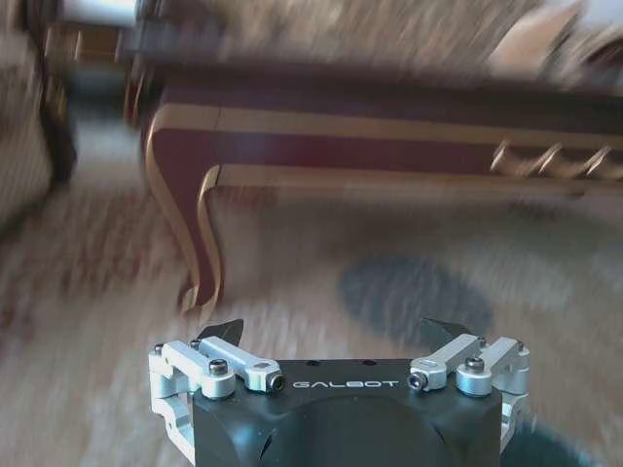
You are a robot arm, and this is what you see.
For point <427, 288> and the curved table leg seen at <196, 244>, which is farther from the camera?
Point <427, 288>.
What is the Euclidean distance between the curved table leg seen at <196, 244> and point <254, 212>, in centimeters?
54.9 centimeters.
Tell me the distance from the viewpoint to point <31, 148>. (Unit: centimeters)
101.2 centimeters.
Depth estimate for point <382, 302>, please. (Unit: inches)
34.3 inches.
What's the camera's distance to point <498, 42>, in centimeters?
223.3 centimeters.
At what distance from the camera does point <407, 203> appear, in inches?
55.4 inches.
